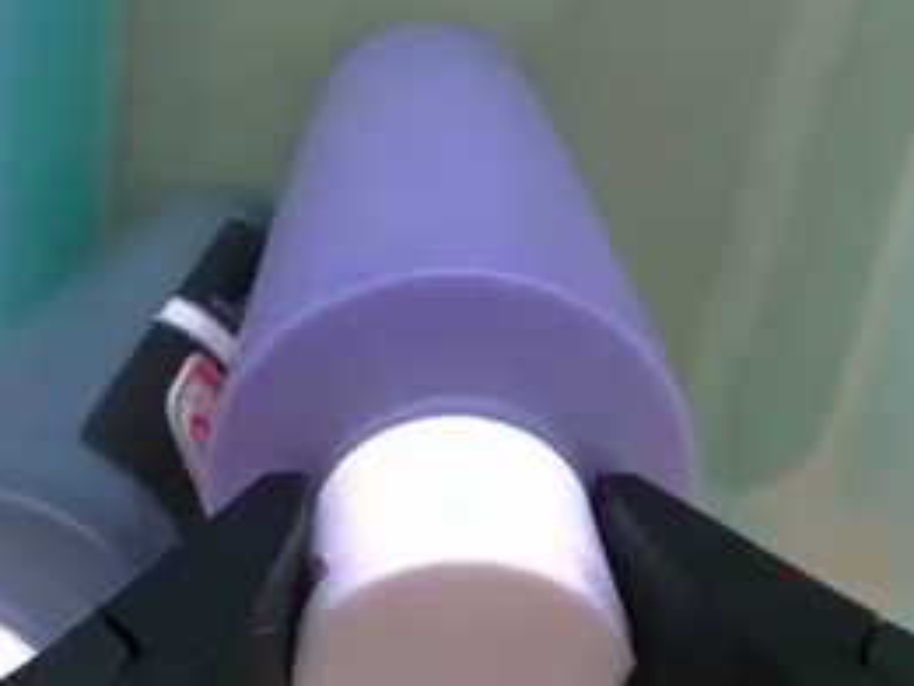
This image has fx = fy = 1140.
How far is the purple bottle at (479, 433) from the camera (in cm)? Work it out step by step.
Actual size ≈ 4.5 cm
Opposite edges: (236, 365), (691, 492)
Apparent size = √((691 − 236)² + (492 − 365)²) = 472 px
Depth = focal length × actual size / apparent size = 1140 × 4.5 / 472 = 10.9 cm
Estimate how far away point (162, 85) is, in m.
0.242
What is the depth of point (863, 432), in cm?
25.5
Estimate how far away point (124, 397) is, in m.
0.156
